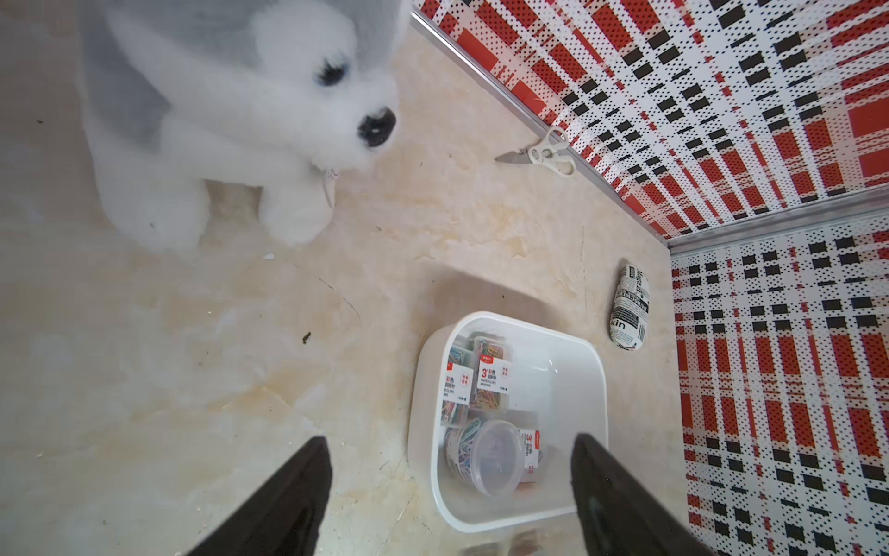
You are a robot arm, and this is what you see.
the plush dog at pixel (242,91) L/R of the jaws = left
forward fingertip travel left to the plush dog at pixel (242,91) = 2.4 inches
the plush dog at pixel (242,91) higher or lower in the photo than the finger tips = higher
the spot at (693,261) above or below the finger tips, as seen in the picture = above
